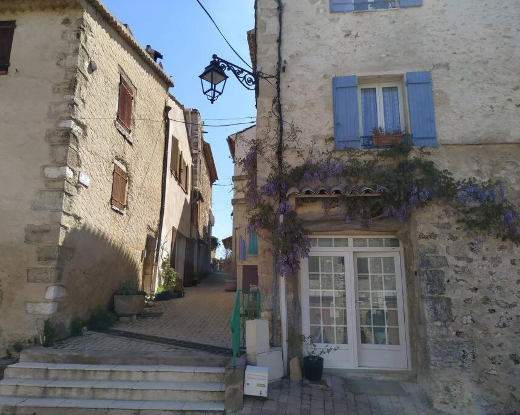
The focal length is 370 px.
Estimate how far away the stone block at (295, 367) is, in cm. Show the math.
Edges: (294, 356), (296, 381)
Physical size ~ 35.6 cm
Size in the image = sqrt((296 - 294)**2 + (381 - 356)**2) = 25 px
Depth = focal length * physical size / size in the image = 370 * 35.6 / 25 = 526.9 cm
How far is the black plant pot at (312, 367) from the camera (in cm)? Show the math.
Edges: (313, 355), (313, 381)
Physical size ~ 36.3 cm
Size in the image = 381 - 355 = 26 px
Depth = focal length * physical size / size in the image = 370 * 36.3 / 26 = 516.6 cm
